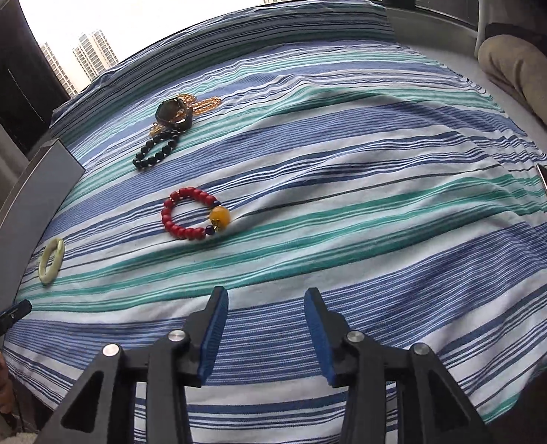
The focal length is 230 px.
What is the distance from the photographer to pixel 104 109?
0.505m

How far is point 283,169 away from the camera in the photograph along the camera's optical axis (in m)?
0.205

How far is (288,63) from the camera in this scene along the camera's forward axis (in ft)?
1.228

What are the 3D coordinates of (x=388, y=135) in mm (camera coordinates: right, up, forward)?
(121, 91, 207)

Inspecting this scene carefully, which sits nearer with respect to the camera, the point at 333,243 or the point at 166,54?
the point at 333,243

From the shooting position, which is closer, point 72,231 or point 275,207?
point 275,207

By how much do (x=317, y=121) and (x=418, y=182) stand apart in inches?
5.18

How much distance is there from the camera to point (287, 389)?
10.7 cm

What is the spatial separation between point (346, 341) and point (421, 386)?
34mm

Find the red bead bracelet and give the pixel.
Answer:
(193,214)

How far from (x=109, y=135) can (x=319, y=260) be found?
0.538m

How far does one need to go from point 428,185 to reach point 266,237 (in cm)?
14.8

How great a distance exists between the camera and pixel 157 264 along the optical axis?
0.581 ft

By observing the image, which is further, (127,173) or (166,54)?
(166,54)

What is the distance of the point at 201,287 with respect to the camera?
156 millimetres

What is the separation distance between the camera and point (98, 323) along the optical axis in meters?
0.153

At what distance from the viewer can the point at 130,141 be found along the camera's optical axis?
338 mm

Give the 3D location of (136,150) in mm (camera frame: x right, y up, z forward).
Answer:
(-223, 120, 312)
